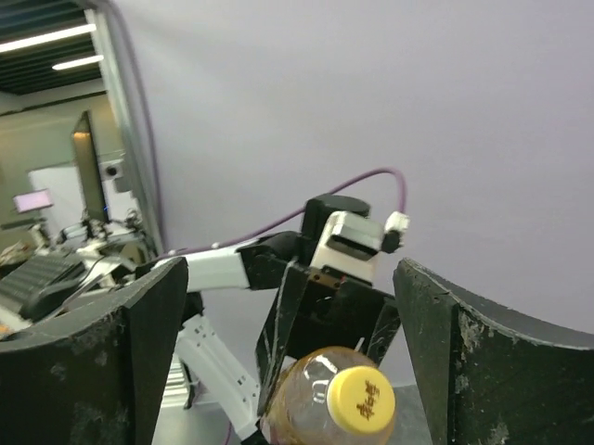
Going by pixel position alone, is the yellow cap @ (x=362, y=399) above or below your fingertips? below
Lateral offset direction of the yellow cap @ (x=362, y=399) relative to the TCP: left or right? right
